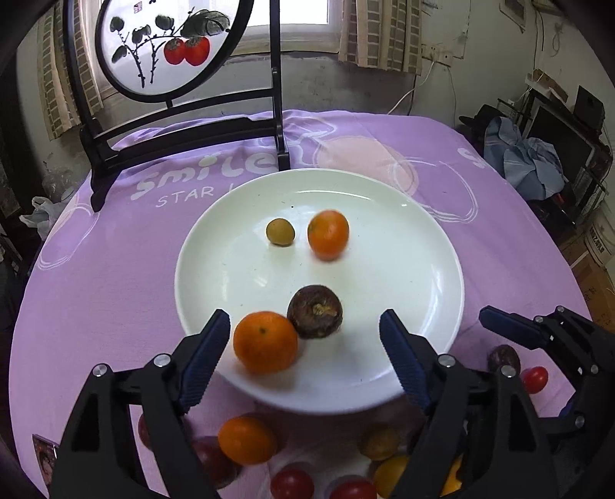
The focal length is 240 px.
**Question:** In this picture, how far from the camera is pixel (x=153, y=372) (centimeters)? Roughly is fine. Answer in JSON.
**Answer:** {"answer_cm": 6}

**Question:** Where along the depth axis is pixel (x=252, y=194), counting from the camera (centimeters)? Roughly is fine. Answer in JSON.
**Answer:** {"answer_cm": 25}

**Question:** Work out whether pixel (x=407, y=141) or pixel (x=417, y=185) is the more distant one. Answer in JSON.
**Answer:** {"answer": "pixel (x=407, y=141)"}

**Question:** depth check: pixel (x=443, y=384) vs pixel (x=288, y=204), which is farther
Answer in JSON.
**Answer:** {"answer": "pixel (x=288, y=204)"}

**Question:** Checking: how far is pixel (x=197, y=395) from my camera right now (centimeters)? Roughly is fine. Answer in JSON.
**Answer:** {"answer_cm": 7}

**Question:** Let me check the distance from pixel (x=417, y=185) to pixel (x=197, y=395). Answer in centimeters. Roughly is fine. Answer in JSON.
**Answer:** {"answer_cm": 34}

**Question:** How far is pixel (x=288, y=204) from pixel (x=252, y=194) (centimeters)? Roughly is fine. Answer in JSON.
**Answer:** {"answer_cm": 4}

